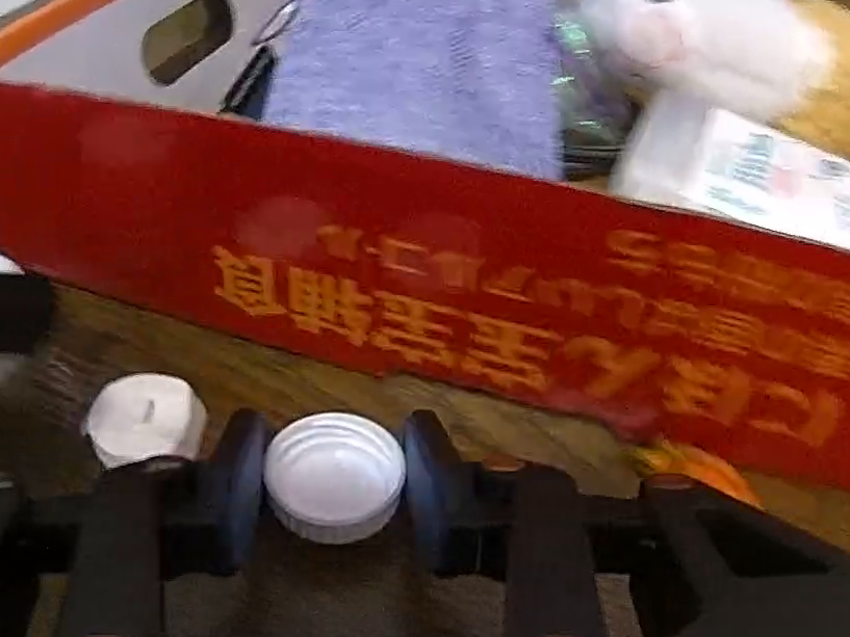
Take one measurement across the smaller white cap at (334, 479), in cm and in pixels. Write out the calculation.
Real span ≈ 2.2 cm
Opposite edges: (334, 413), (334, 545)
Span in the image = 545 - 413 = 132 px
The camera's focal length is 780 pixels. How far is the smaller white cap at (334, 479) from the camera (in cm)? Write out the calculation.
Depth = focal length · real span / span in the image = 780 · 2.2 / 132 = 13.0 cm
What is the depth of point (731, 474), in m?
0.152
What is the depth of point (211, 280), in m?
0.196
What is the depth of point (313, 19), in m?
0.254
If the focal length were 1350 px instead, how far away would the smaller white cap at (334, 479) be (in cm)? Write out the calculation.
Depth = focal length · real span / span in the image = 1350 · 2.2 / 132 = 22.5 cm
